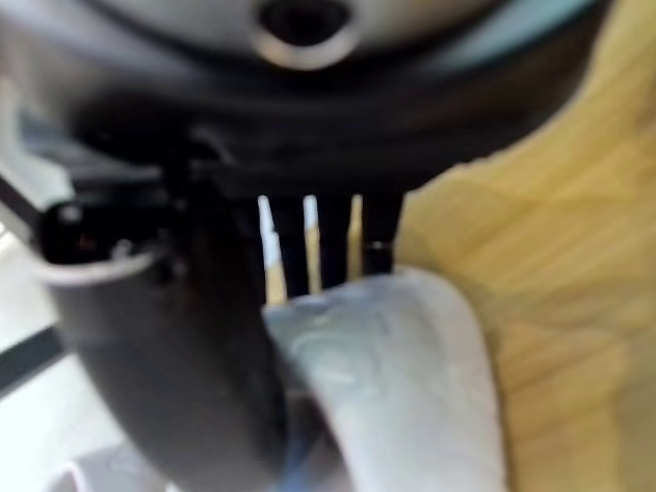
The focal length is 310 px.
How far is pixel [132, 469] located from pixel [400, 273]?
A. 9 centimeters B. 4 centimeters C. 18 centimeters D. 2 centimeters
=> C.
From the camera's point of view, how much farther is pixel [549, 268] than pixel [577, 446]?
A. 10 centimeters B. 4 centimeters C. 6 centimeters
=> B.
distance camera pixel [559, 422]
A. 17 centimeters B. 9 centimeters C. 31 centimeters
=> B.
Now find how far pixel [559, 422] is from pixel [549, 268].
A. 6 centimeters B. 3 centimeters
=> A.
